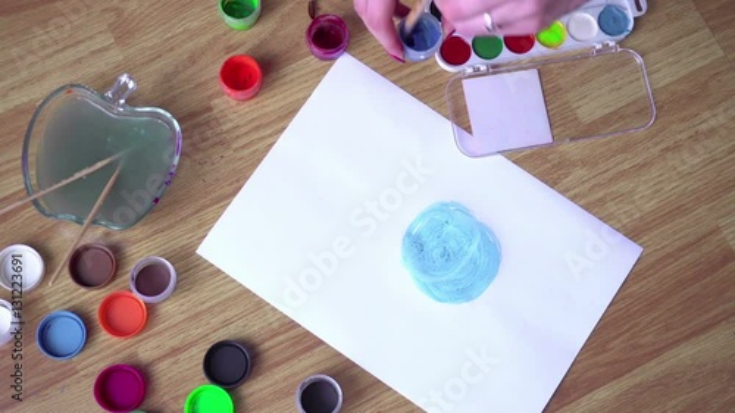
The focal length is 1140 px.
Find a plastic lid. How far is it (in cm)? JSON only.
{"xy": [61, 335], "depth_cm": 90.6}
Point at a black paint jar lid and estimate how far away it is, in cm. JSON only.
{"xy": [227, 363], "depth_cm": 90.6}
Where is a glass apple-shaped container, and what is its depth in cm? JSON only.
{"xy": [94, 141], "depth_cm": 92.3}
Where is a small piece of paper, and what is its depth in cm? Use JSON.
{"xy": [507, 110], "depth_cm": 96.8}
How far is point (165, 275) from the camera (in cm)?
91.8
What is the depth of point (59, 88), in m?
0.919
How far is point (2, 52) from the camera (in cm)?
94.5
